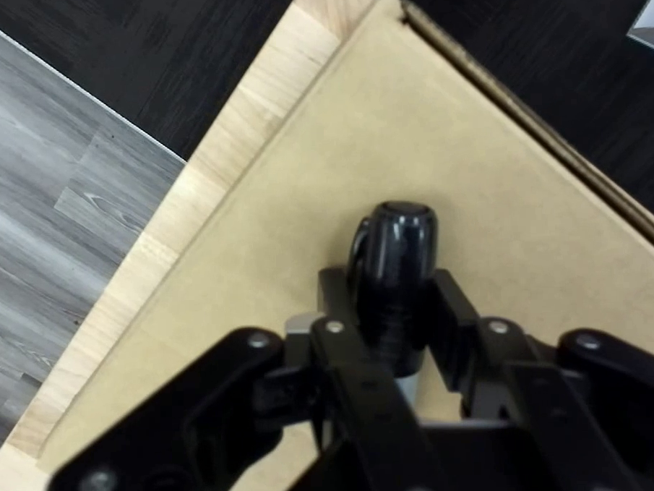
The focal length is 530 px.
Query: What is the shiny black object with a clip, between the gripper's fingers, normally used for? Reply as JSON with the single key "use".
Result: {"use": "writing or drawing"}
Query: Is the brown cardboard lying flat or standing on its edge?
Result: The brown cardboard is lying flat.
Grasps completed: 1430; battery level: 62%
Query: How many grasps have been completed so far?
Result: 1430 grasps have been completed so far.
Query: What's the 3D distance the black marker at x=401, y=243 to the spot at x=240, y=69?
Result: 100.3 centimeters
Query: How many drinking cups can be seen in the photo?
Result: There are no drinking cups in the photo.
